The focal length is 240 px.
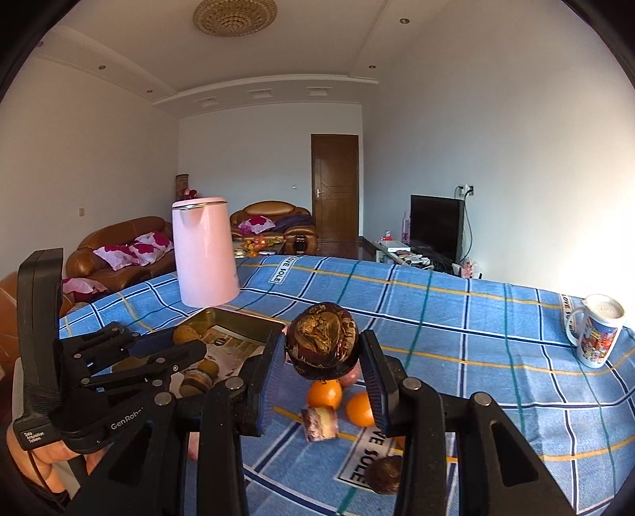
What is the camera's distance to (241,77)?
2660mm

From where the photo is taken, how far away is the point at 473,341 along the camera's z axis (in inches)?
12.33

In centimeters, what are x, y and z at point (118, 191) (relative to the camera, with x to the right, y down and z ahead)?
(-277.8, -112.9, 235.8)

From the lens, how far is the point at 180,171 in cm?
379.1

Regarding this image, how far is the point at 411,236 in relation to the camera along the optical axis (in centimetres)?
214.6

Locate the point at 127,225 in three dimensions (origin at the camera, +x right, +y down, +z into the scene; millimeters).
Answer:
(-2397, -600, 2297)

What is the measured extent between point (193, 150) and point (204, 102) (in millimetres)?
973

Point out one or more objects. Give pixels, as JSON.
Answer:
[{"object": "patterned mug", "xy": [597, 334]}]

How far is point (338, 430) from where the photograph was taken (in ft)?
0.646

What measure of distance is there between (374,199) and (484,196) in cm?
254.7

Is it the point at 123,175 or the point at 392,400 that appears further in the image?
the point at 123,175

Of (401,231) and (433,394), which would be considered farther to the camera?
(401,231)

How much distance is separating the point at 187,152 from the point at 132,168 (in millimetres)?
1386

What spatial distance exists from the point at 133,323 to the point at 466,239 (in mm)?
1850

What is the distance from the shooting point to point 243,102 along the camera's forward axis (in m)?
3.441

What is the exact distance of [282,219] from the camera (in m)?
3.661

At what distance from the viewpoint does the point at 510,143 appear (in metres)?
0.934

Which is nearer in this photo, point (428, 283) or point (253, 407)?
point (253, 407)
